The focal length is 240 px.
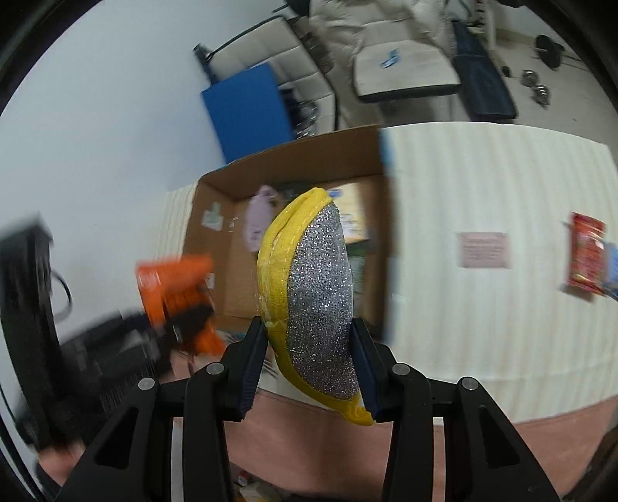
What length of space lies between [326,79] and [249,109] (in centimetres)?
33.0

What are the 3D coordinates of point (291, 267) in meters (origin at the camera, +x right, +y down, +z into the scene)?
(-0.007, 0.002, 0.100)

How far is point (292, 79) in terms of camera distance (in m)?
0.738

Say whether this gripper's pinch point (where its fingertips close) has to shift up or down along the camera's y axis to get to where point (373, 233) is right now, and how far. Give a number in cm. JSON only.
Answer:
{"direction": "up", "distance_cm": 7.8}

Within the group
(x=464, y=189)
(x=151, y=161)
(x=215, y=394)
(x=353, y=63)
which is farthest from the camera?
(x=353, y=63)

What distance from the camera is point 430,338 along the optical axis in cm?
27.6

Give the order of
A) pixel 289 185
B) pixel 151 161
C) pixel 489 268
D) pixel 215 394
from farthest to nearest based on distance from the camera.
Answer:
pixel 151 161 > pixel 289 185 > pixel 489 268 > pixel 215 394

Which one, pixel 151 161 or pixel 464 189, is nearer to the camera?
pixel 464 189

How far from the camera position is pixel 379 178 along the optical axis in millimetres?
335

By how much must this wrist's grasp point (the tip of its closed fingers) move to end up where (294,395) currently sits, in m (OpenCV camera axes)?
(-0.022, 0.186, 0.225)

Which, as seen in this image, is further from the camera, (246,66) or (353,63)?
(353,63)

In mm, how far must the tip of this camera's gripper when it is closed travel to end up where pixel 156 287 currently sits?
105

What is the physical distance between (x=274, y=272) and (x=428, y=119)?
4.425 feet

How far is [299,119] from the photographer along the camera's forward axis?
0.830 m

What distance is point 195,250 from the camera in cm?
39.1

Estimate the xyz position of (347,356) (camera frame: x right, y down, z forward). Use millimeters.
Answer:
(20, 47, 111)

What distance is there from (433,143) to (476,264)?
19.8 centimetres

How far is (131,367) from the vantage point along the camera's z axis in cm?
8.9

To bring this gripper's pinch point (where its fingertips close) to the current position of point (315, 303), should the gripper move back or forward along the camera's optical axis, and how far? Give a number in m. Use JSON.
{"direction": "back", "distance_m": 0.026}

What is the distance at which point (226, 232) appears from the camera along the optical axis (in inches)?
17.72

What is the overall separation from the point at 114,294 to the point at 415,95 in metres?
1.213

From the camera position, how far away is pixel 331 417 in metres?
0.318

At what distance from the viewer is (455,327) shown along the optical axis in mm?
262

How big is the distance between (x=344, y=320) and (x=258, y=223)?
0.301 m

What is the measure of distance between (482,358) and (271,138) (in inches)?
34.19

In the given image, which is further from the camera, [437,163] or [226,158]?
[226,158]

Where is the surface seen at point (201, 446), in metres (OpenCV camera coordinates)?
(-0.026, 0.046, 0.042)
